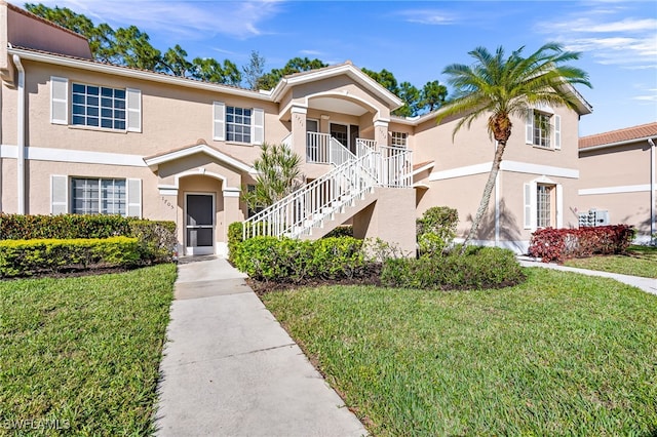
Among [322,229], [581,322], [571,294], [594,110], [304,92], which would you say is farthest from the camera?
[594,110]

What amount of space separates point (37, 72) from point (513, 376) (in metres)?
14.8

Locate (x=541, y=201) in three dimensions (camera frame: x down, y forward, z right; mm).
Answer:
(-790, 14461, 9940)

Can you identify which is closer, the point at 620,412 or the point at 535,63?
the point at 620,412

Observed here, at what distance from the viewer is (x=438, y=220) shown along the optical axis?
46.2 feet

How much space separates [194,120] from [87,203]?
4.82 m

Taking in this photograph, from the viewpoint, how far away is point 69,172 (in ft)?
34.2

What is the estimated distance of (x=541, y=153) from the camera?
45.9ft

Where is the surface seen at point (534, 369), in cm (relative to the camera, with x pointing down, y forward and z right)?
(163, 333, 221)

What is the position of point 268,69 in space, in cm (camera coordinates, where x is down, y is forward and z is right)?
(-1190, 2469, -478)

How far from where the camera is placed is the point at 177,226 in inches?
452

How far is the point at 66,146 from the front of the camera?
10438mm

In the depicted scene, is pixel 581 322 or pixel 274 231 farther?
pixel 274 231

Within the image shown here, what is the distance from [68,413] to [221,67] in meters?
23.6

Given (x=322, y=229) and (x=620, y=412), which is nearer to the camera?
(x=620, y=412)

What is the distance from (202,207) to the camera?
40.6 feet

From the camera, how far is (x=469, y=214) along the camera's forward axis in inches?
542

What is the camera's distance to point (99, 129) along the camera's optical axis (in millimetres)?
10875

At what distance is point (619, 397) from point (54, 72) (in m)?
15.4

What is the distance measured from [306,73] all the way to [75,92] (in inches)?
317

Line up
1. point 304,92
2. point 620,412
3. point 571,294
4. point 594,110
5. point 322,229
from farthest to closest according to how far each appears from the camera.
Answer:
point 594,110 → point 304,92 → point 322,229 → point 571,294 → point 620,412

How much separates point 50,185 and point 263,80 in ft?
57.2

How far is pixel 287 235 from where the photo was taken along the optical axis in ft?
27.4
